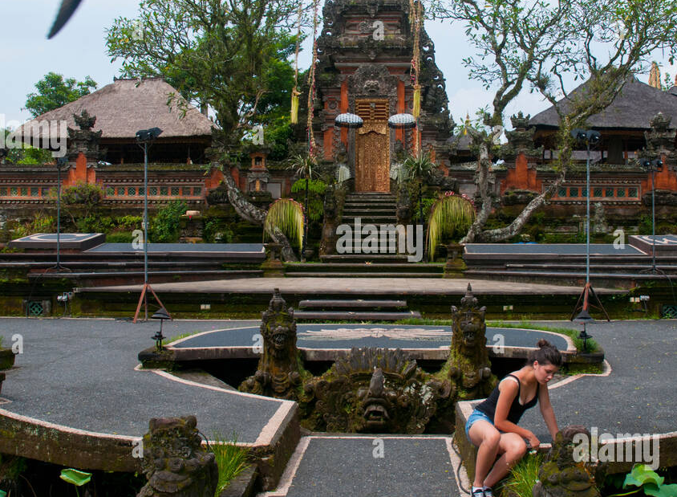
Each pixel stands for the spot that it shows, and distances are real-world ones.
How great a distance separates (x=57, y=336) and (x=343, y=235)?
944 centimetres

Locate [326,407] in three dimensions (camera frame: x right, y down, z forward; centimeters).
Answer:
(-11, 157, 615)

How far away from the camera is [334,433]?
18.6ft

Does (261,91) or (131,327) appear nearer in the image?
(131,327)

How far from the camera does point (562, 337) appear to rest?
7.66 metres

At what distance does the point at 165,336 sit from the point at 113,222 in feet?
39.1

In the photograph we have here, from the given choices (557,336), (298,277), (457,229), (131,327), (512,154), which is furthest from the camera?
(512,154)

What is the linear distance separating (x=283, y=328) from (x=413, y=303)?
449 centimetres

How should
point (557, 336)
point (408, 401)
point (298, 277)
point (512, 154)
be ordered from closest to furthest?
point (408, 401), point (557, 336), point (298, 277), point (512, 154)

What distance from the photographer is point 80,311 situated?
11.3m

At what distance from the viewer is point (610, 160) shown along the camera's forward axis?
26.8 meters

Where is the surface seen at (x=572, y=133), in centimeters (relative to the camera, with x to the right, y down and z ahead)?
(330, -162, 874)

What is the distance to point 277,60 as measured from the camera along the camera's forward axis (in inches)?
1337

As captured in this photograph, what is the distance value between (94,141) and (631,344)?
1910 cm

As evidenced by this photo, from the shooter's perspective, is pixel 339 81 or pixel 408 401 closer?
pixel 408 401

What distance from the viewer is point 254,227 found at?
18.8 metres

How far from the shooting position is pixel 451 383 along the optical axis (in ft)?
20.2

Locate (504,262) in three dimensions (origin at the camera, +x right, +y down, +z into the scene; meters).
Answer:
(3.94, 0.35, 14.69)

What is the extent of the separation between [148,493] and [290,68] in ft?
108

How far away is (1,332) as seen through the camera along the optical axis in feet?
30.8

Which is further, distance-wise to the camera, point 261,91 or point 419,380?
point 261,91

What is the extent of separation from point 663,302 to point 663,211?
9.39 m

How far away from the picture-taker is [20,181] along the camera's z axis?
21.0 meters
